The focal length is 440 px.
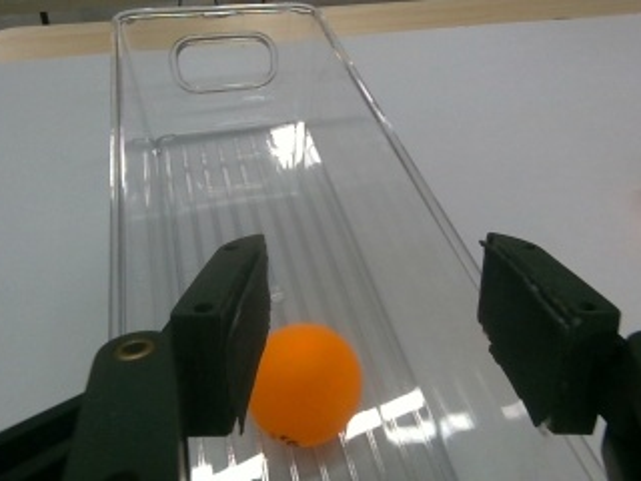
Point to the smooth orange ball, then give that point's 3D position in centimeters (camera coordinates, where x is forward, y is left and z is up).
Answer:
[305,383], at (14.8, 0.5, -4.9)

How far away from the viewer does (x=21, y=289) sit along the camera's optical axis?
0.202m

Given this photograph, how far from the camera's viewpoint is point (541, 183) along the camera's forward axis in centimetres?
26.2

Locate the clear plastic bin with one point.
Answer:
(209, 159)

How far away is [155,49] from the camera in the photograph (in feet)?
0.740

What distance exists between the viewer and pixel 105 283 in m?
0.206

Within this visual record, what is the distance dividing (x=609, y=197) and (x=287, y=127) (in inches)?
8.02

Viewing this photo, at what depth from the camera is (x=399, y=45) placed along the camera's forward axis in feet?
1.171

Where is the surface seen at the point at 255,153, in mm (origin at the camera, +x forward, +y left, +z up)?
(263, 39, 52)

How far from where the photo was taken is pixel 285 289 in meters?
0.205

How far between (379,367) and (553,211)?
5.76 inches

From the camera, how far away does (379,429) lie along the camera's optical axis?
168 millimetres

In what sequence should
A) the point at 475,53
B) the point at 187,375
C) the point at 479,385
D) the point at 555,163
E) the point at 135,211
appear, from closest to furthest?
the point at 187,375 → the point at 479,385 → the point at 135,211 → the point at 555,163 → the point at 475,53

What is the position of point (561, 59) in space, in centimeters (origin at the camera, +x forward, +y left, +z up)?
(36.2, -20.6, 15.5)

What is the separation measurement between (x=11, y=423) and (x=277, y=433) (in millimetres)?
104

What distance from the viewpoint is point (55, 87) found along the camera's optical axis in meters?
0.294

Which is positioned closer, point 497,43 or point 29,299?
point 29,299

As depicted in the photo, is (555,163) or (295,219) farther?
(555,163)

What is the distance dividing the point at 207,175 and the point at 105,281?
79mm
